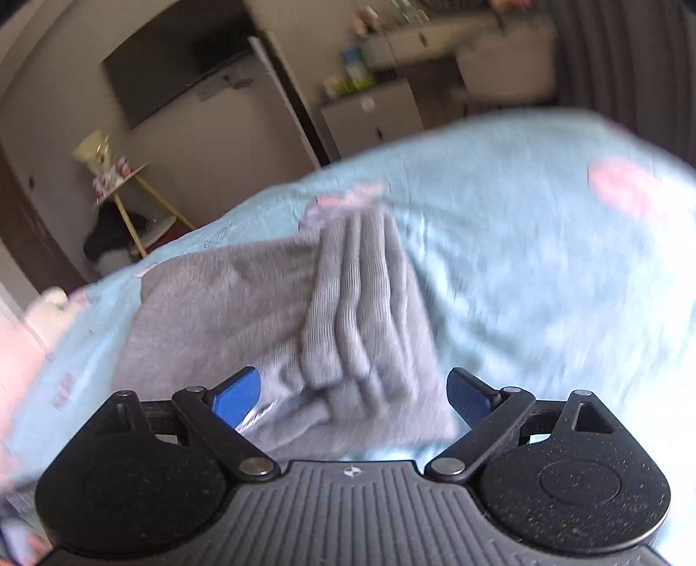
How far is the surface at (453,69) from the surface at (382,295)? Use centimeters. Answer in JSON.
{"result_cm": 145}

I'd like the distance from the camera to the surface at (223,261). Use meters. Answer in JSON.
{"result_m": 0.30}

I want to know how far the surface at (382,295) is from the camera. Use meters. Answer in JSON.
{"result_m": 0.19}

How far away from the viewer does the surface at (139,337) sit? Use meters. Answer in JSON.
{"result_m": 0.28}

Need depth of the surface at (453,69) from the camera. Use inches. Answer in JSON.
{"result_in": 45}

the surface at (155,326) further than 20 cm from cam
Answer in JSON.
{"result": true}

